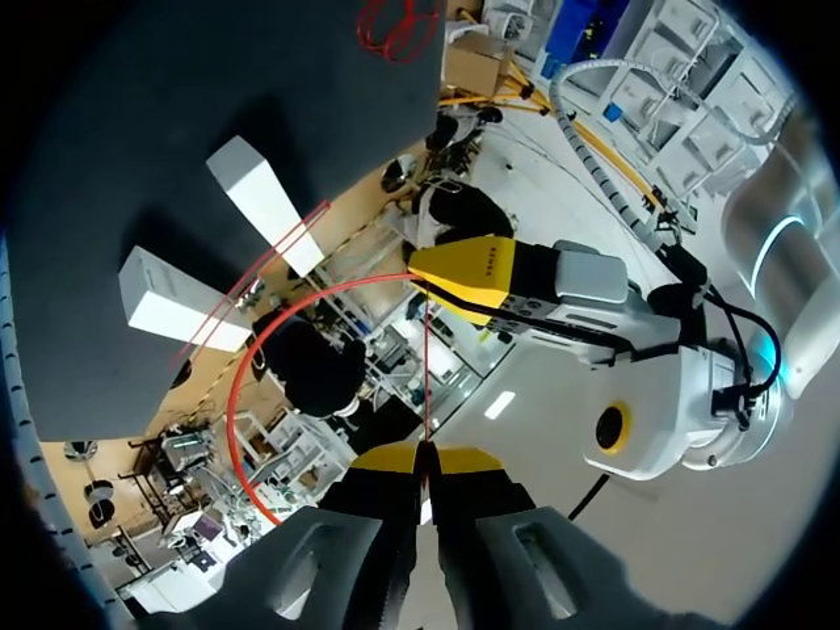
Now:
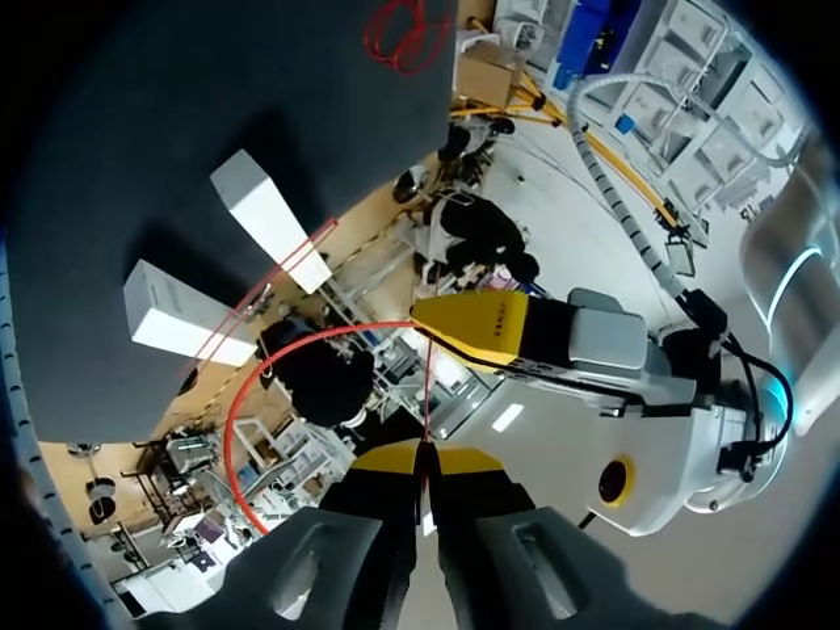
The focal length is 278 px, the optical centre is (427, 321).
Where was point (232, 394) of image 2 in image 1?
[227, 386]
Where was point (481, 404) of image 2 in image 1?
[472, 393]
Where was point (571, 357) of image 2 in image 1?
[558, 293]
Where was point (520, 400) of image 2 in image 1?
[511, 388]
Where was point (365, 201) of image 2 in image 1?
[356, 187]
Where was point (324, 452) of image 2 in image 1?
[319, 444]
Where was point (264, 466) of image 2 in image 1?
[259, 461]
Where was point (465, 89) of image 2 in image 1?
[453, 79]
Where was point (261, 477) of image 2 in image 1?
[257, 471]
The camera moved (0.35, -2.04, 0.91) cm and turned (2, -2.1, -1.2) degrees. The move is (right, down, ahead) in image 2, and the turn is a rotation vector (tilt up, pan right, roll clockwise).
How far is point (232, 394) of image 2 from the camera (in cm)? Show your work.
Same point in image 1: (227, 386)
Lens distortion: too large to triangulate
Depth: about 211.3 cm
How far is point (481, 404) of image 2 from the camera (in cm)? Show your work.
Same point in image 1: (472, 393)
Lens distortion: small
Without the rotation = (472, 393) rotated by (-2, 2.1, 1.2) degrees = (481, 405)
Disparity in y = 405 - 404 = 1 px, too small to triangulate
Depth: about 621.2 cm
